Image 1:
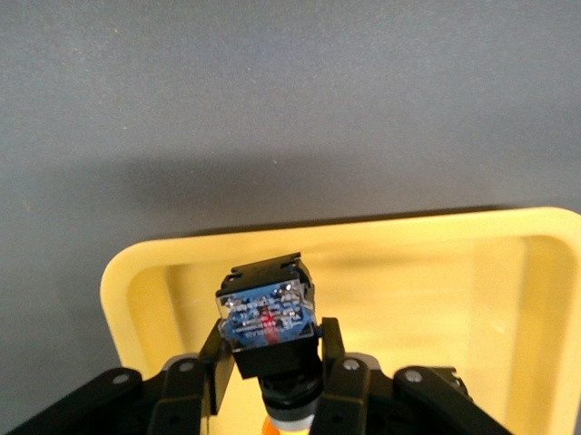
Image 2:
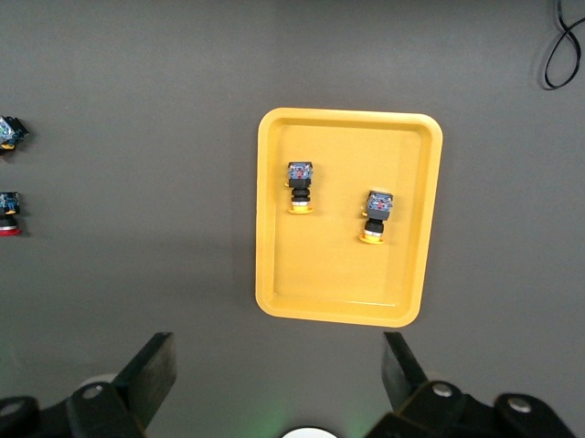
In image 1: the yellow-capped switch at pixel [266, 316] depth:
13.1 centimetres
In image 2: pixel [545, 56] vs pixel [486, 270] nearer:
pixel [545, 56]
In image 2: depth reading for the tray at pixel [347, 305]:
59.2 centimetres
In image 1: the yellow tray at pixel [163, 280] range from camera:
20.8 centimetres
